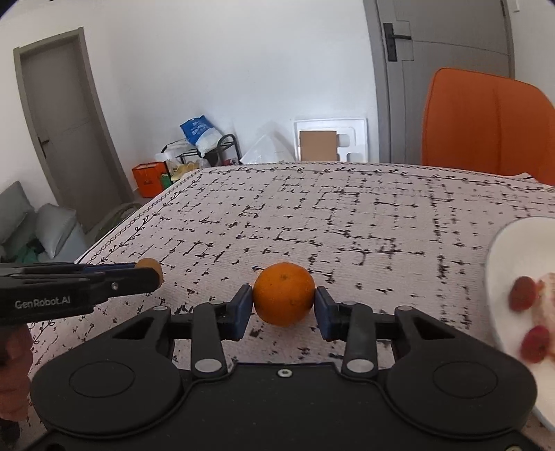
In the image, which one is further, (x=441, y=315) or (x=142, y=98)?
(x=142, y=98)

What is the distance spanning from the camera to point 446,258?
18.9 cm

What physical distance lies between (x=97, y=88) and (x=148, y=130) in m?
0.796

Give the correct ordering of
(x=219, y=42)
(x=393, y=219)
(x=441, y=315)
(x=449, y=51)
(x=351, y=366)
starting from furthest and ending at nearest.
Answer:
(x=219, y=42)
(x=449, y=51)
(x=393, y=219)
(x=441, y=315)
(x=351, y=366)

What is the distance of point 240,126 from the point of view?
5.716 feet

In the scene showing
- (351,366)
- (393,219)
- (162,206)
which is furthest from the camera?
(162,206)

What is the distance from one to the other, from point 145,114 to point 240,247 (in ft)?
7.676

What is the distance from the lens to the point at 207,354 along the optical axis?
0.201 ft

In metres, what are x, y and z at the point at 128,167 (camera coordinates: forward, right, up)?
(2.314, -1.639, 0.655)

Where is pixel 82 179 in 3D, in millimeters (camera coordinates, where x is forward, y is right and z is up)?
(1927, -1973, 483)

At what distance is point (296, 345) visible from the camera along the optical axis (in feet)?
0.526

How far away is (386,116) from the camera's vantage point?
4.354 ft

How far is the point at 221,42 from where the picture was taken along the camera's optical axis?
1.385 metres

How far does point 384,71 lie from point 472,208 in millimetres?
1326

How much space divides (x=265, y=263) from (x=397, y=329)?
6.06 inches

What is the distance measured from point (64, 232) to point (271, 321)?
1.535m

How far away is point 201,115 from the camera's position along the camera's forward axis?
5.884ft

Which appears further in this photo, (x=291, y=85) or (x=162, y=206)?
(x=291, y=85)

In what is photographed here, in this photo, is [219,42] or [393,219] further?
[219,42]

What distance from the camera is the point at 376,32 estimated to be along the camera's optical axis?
1.049 m

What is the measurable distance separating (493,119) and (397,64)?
0.952m

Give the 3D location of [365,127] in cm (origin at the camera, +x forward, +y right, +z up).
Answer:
(141.3, 48.3, 60.6)

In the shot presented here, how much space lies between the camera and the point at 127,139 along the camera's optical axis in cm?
217.9
